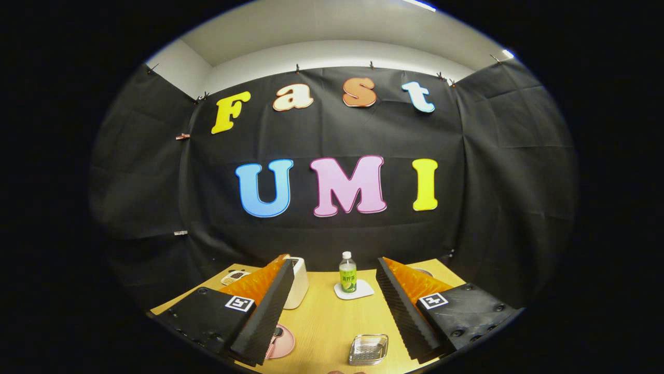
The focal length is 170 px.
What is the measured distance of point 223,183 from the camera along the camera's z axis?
80.5cm

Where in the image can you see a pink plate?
[282,342]

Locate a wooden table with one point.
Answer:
[327,317]

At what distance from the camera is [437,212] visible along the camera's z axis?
0.82 meters

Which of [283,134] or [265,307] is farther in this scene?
[283,134]

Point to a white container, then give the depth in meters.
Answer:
(298, 282), 0.514 meters

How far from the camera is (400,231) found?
0.81 meters

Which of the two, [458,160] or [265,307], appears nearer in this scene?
[265,307]

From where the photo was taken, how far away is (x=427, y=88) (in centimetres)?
79.1

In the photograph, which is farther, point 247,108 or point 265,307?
point 247,108

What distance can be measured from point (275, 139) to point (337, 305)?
88.7cm

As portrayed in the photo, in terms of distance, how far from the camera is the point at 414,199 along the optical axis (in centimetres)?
81.2

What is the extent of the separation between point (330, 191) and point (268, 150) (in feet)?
1.30

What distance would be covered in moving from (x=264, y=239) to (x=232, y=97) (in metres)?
1.05

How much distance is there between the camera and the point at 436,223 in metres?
0.82

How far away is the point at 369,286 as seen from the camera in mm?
571

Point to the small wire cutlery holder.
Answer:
(368,349)

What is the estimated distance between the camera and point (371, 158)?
80.0 cm

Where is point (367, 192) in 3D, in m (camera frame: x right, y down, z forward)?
(0.148, -0.005, 0.806)

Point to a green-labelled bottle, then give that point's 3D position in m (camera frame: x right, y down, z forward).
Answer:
(348, 272), at (0.040, 0.312, 0.528)

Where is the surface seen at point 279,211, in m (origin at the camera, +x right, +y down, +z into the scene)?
(-0.283, 0.101, 0.811)

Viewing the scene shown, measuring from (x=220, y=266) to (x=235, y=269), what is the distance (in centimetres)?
24.6
